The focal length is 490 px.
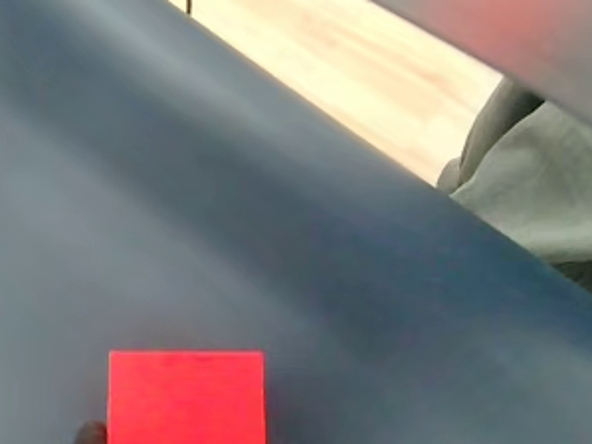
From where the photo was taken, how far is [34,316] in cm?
14.0

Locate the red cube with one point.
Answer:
[183, 431]

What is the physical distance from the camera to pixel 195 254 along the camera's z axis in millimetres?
156

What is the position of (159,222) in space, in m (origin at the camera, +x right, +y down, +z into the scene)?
(-0.045, 0.000, 0.158)

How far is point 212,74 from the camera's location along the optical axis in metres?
0.180

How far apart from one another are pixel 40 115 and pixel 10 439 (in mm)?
111

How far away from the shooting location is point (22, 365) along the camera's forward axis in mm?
134

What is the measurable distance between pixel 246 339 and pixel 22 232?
83 mm

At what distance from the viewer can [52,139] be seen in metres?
0.162

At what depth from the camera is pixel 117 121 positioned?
0.169 meters

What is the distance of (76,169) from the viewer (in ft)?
0.525

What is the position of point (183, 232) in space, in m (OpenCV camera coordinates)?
(-0.037, 0.003, 0.158)

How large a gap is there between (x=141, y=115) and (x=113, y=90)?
15 mm

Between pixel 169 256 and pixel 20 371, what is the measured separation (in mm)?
61

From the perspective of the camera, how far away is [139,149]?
16.6cm
